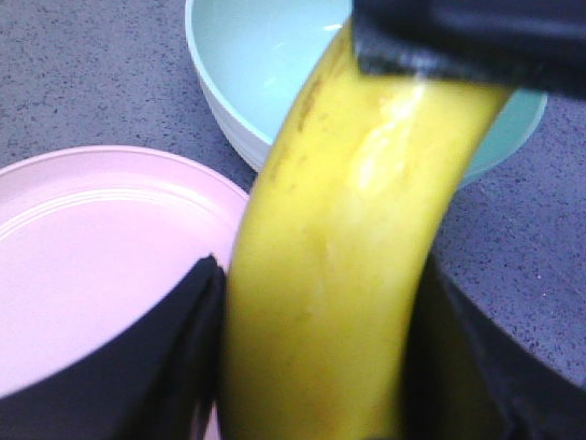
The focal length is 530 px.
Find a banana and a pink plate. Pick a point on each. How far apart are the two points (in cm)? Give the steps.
Banana: pixel (353, 189), depth: about 9.7 cm
Pink plate: pixel (93, 230), depth: about 29.3 cm
Offset across the image: about 13.6 cm
Depth offset = 29.3 - 9.7 = 19.6 cm
Straight-line distance = sqrt(offset across the image^2 + depth offset^2) = sqrt(13.6^2 + 19.6^2) = 23.9 cm
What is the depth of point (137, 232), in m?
0.297
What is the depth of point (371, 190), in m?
0.097
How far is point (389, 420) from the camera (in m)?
0.104
